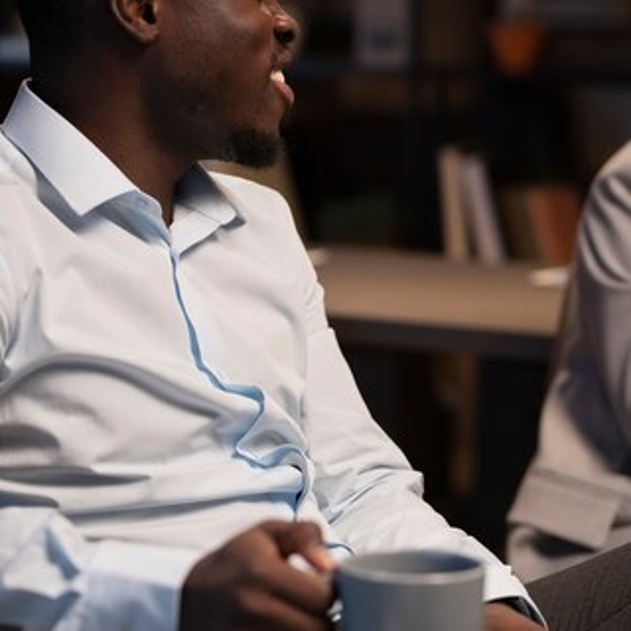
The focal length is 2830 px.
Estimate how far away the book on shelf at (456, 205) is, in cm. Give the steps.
Opposite edges: (449, 147), (457, 262)
True size ≈ 21.8 cm
Size in the image = √((457 - 449)² + (262 - 147)²) = 115 px
Distance = focal length × true size / size in the image = 2830 × 21.8 / 115 = 536.5 cm
